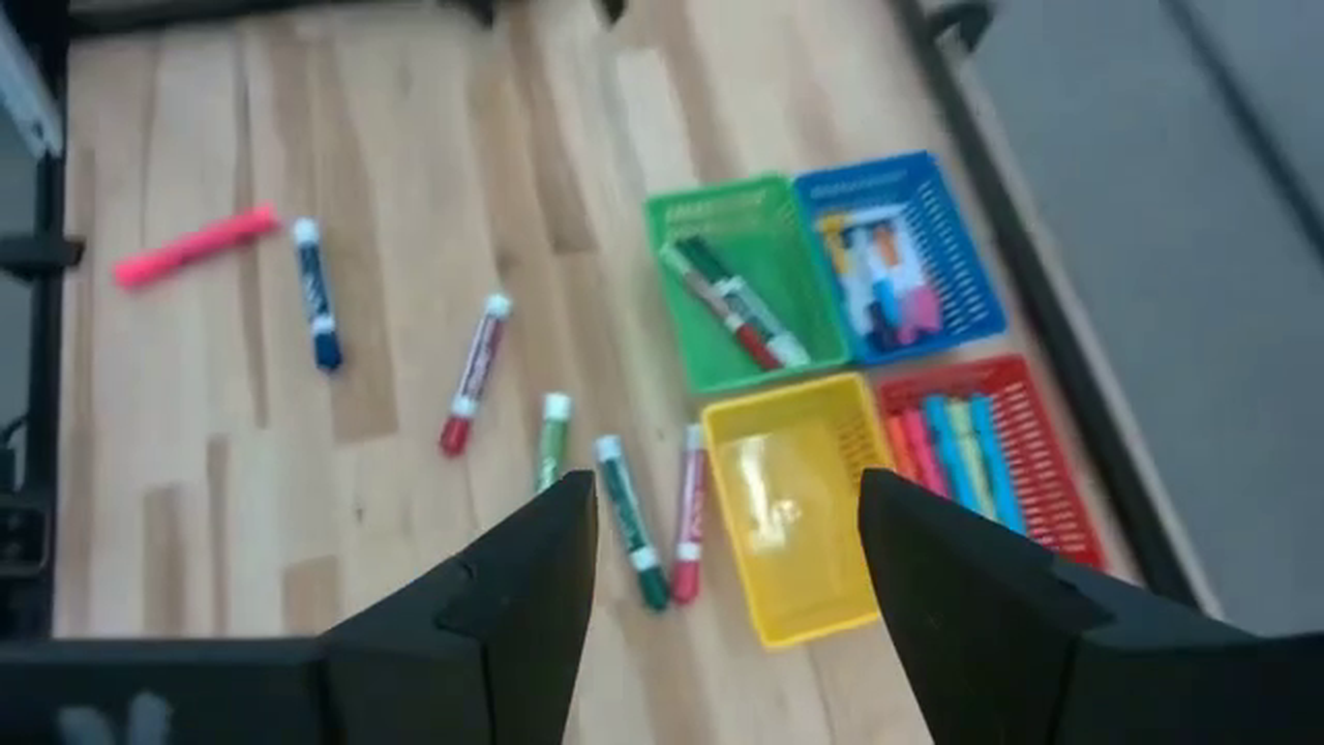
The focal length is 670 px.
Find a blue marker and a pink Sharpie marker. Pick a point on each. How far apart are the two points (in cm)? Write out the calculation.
Blue marker: pixel (305, 230), depth ≈ 50.4 cm
Pink Sharpie marker: pixel (466, 400), depth ≈ 46.9 cm
Difference across the image ≈ 18.3 cm
Depth difference = 50.4 - 46.9 = 3.5 cm
Straight-line distance = √(difference across the image² + depth difference²) = √(18.3² + 3.5²) = 18.6 cm
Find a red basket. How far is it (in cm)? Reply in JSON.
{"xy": [996, 375], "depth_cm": 46.2}
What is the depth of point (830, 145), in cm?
56.9
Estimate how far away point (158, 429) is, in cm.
46.8
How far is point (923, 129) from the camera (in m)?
0.578
